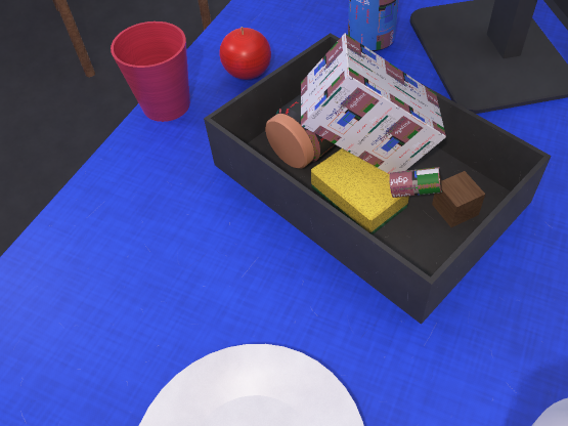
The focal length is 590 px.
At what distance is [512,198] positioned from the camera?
0.549 meters

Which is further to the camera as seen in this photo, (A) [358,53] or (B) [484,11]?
(B) [484,11]

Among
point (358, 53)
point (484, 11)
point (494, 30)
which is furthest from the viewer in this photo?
point (484, 11)

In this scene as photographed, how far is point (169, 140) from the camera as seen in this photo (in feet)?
2.381

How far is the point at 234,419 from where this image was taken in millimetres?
514

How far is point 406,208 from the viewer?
0.638 metres

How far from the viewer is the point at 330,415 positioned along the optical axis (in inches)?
19.76

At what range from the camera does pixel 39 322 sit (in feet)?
1.931

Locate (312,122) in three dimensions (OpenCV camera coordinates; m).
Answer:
(0.028, -0.087, 0.569)

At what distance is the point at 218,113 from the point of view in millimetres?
642

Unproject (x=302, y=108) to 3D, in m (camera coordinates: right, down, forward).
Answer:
(0.018, -0.104, 0.586)

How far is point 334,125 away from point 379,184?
90mm

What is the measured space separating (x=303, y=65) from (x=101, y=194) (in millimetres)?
276

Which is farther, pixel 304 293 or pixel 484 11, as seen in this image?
pixel 484 11

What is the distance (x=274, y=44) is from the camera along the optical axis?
32.57 inches

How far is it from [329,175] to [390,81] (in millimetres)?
121

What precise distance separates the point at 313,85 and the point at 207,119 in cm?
12.5
